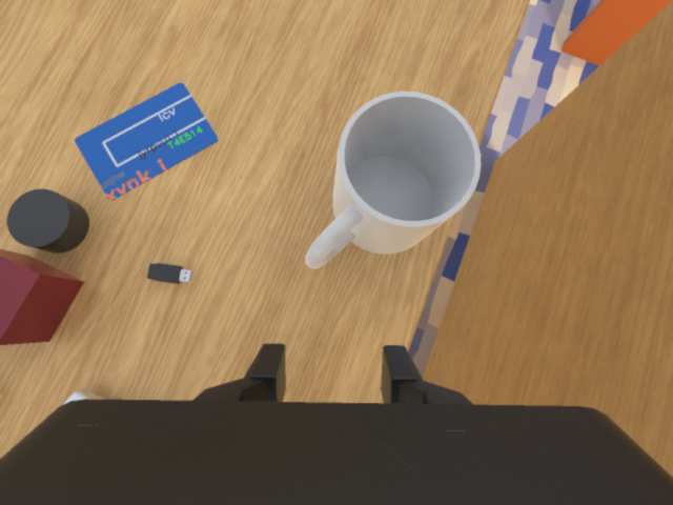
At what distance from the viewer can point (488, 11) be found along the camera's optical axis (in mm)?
310

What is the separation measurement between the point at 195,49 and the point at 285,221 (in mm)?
148

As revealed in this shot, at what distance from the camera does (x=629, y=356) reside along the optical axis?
42.1cm

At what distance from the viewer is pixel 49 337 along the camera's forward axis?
0.250 meters

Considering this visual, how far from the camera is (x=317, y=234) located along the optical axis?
0.272 metres

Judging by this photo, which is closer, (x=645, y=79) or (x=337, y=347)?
(x=337, y=347)

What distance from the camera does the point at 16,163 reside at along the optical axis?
0.889ft

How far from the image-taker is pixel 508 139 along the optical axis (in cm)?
121.9

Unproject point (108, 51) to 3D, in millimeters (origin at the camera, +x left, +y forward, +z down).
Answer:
(168, 289, -148)

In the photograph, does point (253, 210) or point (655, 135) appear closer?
point (253, 210)

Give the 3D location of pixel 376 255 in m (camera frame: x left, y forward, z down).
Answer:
(-0.028, 0.272, 0.002)

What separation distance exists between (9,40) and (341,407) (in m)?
0.362

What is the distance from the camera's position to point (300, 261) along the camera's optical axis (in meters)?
0.268

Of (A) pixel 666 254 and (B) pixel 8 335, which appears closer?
(B) pixel 8 335

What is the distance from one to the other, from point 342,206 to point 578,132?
709mm

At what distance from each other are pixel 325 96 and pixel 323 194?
76 millimetres

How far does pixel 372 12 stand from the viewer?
0.305 metres
